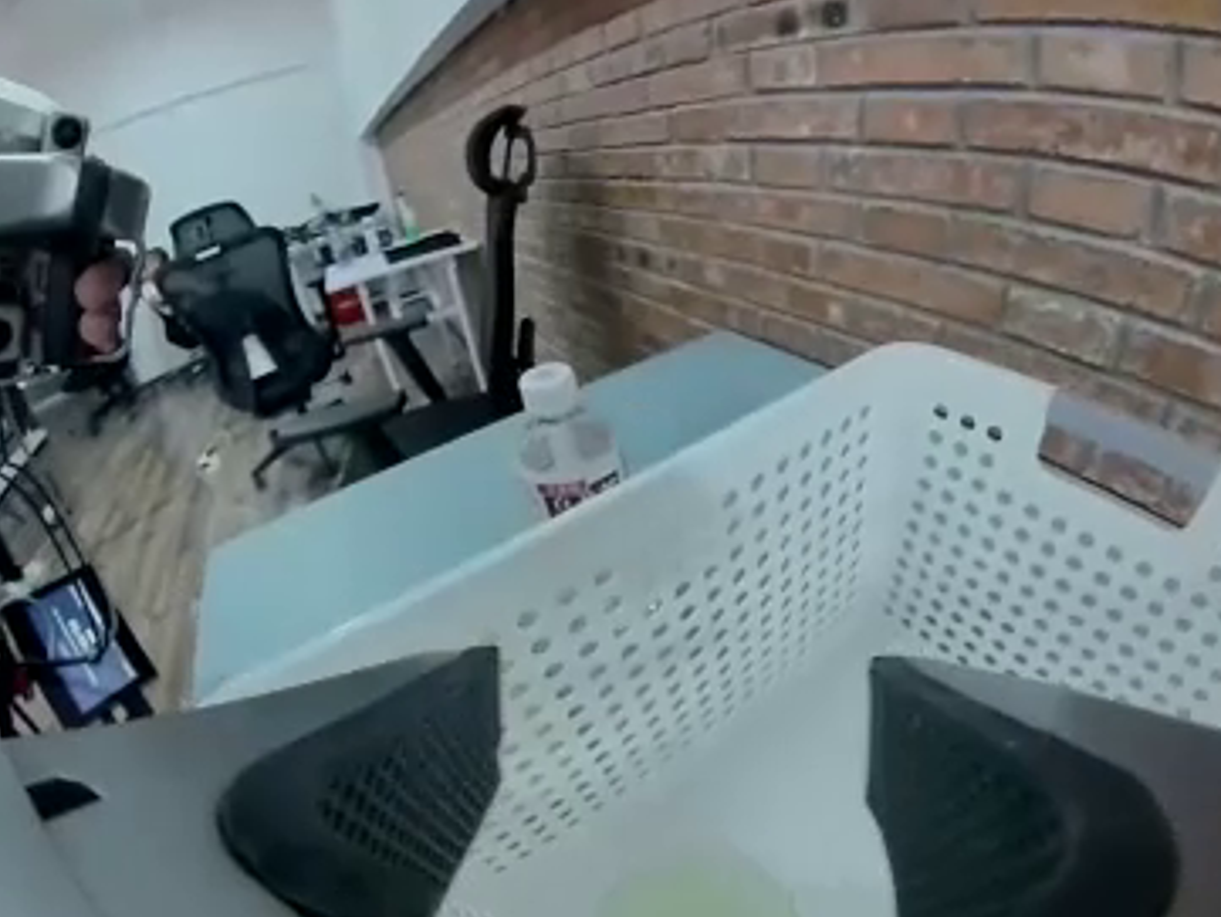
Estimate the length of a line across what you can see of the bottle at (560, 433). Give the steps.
Actual span ≈ 4.7 cm
Opposite edges: (519, 454), (595, 416)
Apparent span = √((595 - 519)² + (454 - 416)²) = 85 px
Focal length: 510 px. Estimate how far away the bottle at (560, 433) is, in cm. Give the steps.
Depth = focal length × actual span / apparent span = 510 × 4.7 / 85 = 28.2 cm
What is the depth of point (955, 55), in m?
0.394
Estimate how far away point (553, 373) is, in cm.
27.1
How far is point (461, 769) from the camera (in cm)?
7.6
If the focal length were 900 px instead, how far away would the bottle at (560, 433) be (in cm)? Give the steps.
Depth = focal length × actual span / apparent span = 900 × 4.7 / 85 = 49.8 cm
